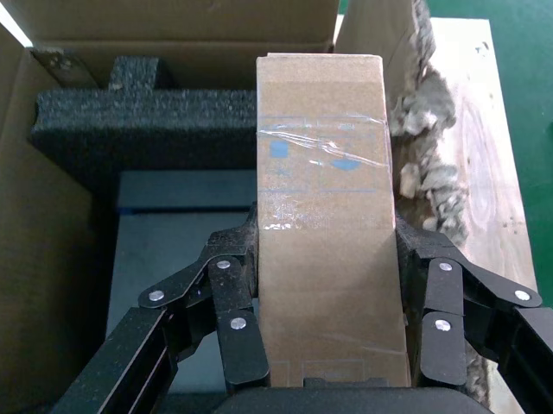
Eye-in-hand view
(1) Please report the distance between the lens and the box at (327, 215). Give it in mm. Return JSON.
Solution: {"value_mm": 143}
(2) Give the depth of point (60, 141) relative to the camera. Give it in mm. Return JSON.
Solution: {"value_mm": 354}
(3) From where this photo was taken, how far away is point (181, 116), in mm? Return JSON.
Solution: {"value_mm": 339}
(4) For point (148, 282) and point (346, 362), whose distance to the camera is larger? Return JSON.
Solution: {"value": "point (148, 282)"}
